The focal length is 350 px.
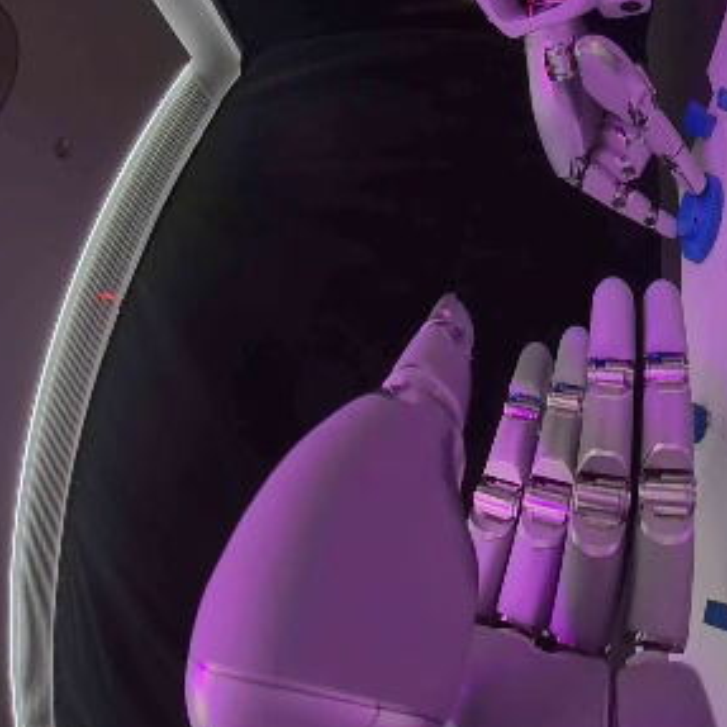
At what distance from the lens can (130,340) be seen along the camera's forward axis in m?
1.025

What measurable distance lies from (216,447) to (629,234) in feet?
3.117

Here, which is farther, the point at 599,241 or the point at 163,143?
the point at 163,143

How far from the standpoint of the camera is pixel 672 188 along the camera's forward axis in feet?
0.822

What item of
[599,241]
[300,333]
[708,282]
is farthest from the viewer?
[300,333]

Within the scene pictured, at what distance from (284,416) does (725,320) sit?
700 millimetres

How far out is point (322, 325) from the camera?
0.725 meters

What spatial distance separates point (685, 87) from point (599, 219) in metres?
0.348

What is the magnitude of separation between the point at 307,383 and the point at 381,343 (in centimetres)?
16.5

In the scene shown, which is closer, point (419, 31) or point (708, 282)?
point (708, 282)

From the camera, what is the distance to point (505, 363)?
0.559 metres

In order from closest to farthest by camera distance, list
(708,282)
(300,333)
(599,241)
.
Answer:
(708,282)
(599,241)
(300,333)

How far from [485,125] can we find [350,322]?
47.6 cm

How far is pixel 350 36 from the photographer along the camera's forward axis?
97.7 centimetres

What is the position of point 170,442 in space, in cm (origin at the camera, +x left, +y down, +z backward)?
(51.0, 14.8, -83.7)

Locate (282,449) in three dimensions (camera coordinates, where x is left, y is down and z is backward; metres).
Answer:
(0.168, 0.137, -0.696)

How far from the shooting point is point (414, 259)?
68.0 cm

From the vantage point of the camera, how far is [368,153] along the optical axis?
80.1cm

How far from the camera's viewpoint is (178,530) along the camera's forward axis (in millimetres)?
763

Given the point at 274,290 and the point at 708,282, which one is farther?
the point at 274,290

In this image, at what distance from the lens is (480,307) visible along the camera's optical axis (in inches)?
23.73

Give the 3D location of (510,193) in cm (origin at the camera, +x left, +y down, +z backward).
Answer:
(-28.6, -28.6, -63.8)

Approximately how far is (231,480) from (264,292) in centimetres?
35.0
